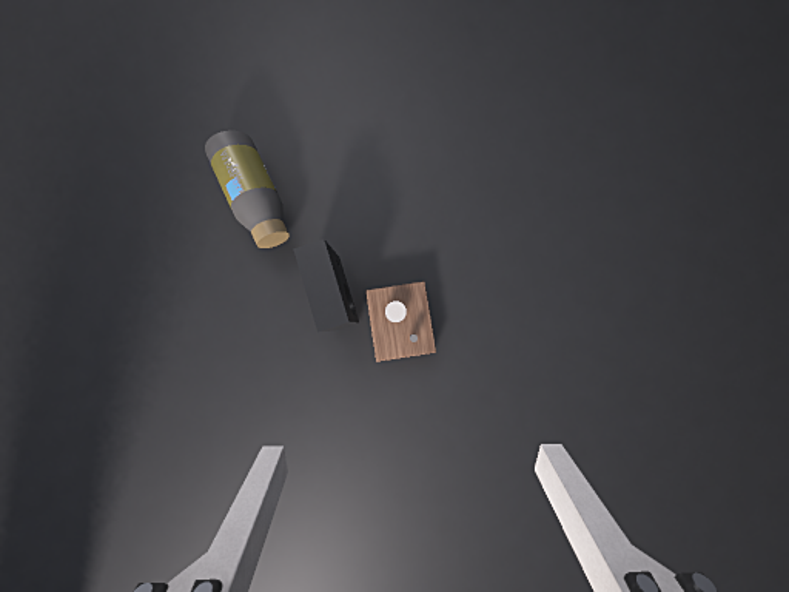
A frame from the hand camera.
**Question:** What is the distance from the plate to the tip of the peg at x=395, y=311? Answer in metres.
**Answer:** 0.009 m

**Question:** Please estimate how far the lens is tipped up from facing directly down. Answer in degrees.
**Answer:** 5°

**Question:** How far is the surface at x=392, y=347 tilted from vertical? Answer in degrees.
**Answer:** 90°

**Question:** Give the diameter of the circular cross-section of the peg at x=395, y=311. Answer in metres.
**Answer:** 0.019 m

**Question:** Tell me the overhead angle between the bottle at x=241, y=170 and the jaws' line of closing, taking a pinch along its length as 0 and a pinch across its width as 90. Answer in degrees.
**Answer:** 64°

